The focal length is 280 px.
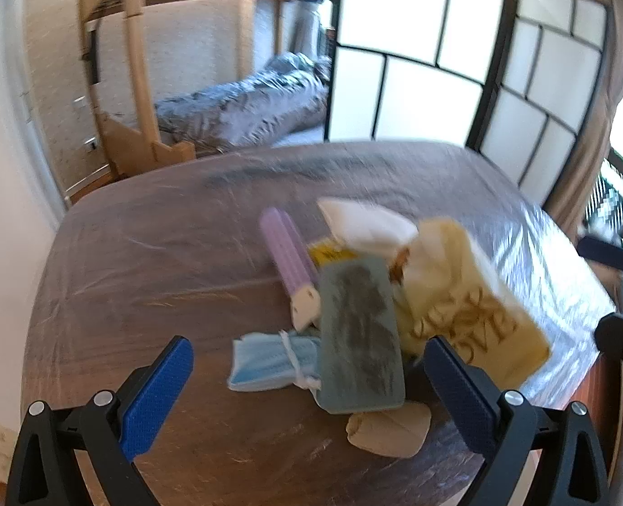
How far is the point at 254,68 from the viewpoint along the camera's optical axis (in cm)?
245.4

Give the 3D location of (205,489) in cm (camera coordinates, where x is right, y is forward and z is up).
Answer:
(-5.9, 10.5, -13.2)

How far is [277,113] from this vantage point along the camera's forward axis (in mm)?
1429

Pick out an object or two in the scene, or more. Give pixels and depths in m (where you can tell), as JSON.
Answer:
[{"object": "blue face mask", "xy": [265, 363], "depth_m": 0.143}, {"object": "plastic-covered table", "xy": [129, 259], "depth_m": 0.215}, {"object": "grey-green card", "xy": [360, 331], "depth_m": 0.129}, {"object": "beige roll", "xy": [387, 431], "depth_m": 0.122}, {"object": "purple tube", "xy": [287, 254], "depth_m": 0.195}, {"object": "yellow paper bag", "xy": [468, 295]}]

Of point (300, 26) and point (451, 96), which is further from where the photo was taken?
point (300, 26)

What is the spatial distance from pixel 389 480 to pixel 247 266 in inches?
7.32

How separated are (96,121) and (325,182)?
2.199 m

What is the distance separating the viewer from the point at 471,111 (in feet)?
3.134

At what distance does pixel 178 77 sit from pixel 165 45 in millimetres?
375

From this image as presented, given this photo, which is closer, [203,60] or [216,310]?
[216,310]

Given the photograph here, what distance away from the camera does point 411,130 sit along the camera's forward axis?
3.772 feet

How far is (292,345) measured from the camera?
0.147 m

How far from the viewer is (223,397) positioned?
147 mm

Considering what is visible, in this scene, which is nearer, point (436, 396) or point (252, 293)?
point (436, 396)

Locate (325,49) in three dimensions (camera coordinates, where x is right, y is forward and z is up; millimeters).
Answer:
(173, 2623, 2393)

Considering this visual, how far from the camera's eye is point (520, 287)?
22.4cm

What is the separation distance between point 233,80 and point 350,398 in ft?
10.269

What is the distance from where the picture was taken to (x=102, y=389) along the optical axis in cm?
13.4
